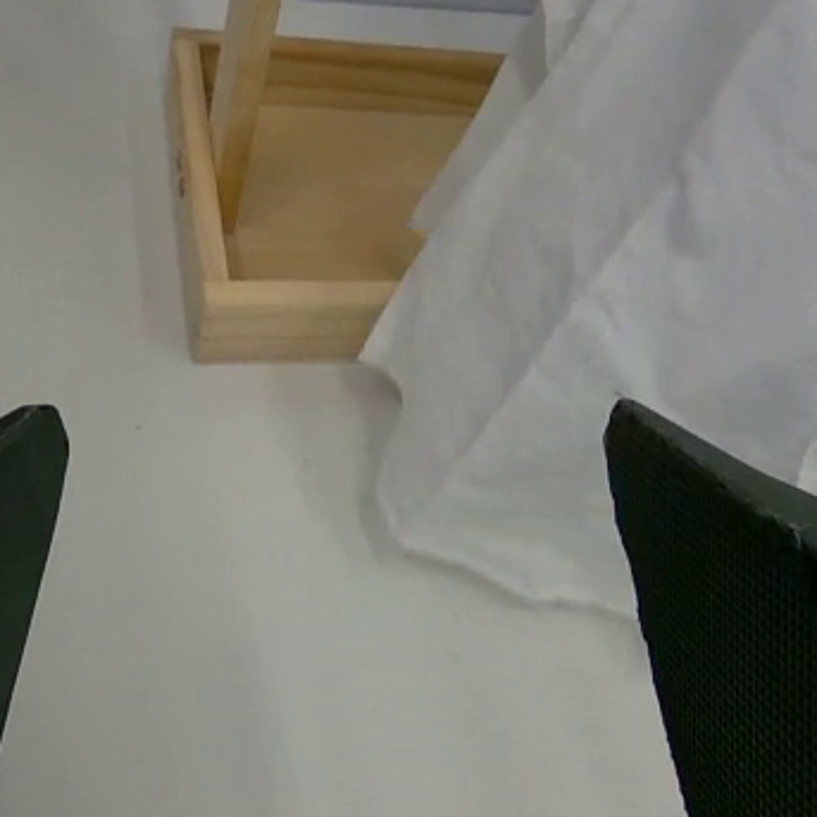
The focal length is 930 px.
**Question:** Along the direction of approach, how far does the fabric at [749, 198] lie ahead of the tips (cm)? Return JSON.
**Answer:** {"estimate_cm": 15.3}

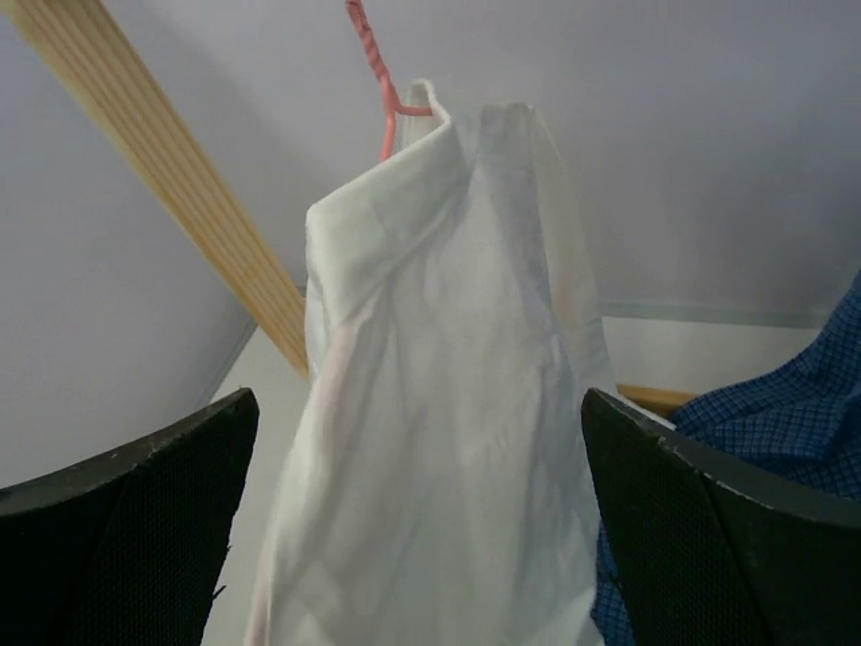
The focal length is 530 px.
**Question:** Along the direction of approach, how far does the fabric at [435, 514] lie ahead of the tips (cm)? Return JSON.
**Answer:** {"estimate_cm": 0.9}

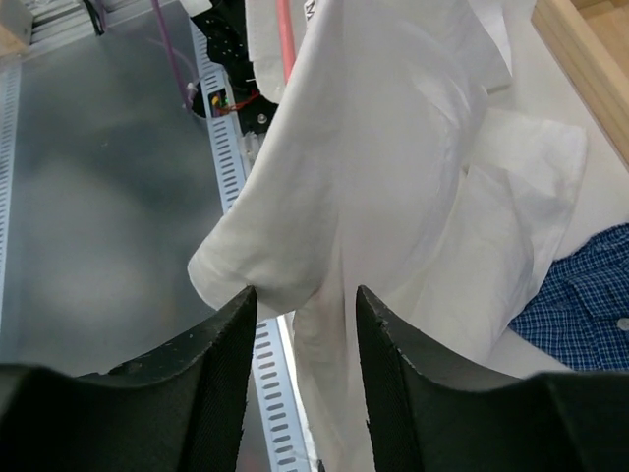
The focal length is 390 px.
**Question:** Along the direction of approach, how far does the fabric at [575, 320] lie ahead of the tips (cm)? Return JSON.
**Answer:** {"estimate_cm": 9.6}

